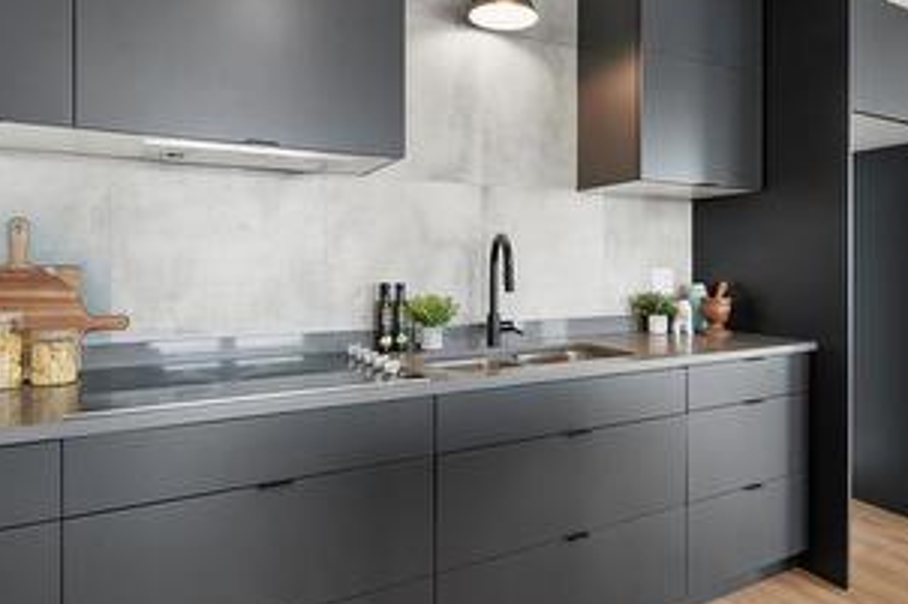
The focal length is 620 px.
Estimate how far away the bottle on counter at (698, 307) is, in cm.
279.1
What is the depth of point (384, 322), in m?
2.112
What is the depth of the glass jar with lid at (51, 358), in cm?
154.0
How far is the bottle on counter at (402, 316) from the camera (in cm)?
213.7
